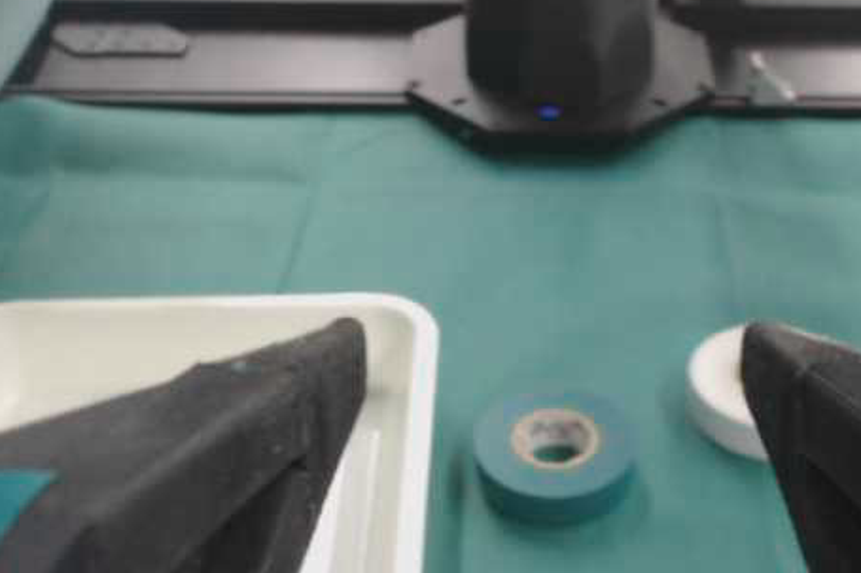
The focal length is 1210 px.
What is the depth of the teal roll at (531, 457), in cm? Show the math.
Actual span ≈ 6.7 cm
Edges: (475, 457), (632, 457)
Span in the image = 632 − 475 = 157 px
Distance from the camera = focal length × actual span ÷ span in the image = 1210 × 6.7 ÷ 157 = 51.6 cm
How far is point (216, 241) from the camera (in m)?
0.682
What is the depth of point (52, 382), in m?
0.566
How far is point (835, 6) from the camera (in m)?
0.928
